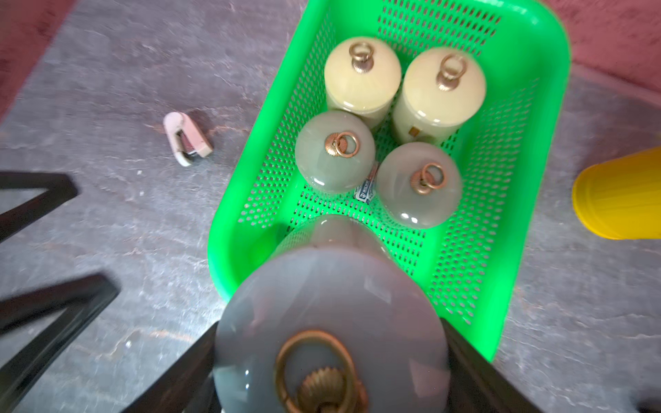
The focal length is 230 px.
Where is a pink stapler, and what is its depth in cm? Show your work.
Location: (189, 144)
Opposite edges: (170, 144), (198, 128)
Apparent size = √((198 - 170)² + (144 - 128)²) = 32 px
Real size ≈ 4.2 cm
Depth = focal length × real size / apparent size = 230 × 4.2 / 32 = 30.2 cm
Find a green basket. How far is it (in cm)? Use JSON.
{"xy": [460, 258], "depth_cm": 24.9}
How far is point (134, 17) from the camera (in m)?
0.37
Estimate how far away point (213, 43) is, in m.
0.36
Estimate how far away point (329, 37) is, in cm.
28.4
